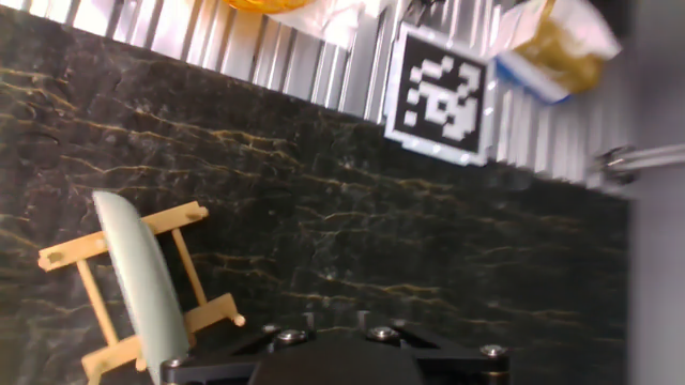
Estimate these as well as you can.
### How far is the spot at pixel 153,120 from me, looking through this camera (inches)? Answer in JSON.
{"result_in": 21.2}

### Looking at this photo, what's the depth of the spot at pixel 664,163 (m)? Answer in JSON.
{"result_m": 0.746}

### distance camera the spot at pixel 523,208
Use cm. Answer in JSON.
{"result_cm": 74.7}

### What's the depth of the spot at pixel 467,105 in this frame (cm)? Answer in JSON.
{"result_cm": 72.0}

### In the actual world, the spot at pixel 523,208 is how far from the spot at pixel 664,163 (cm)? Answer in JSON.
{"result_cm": 22.6}

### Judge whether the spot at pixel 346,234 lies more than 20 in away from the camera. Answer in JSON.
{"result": true}

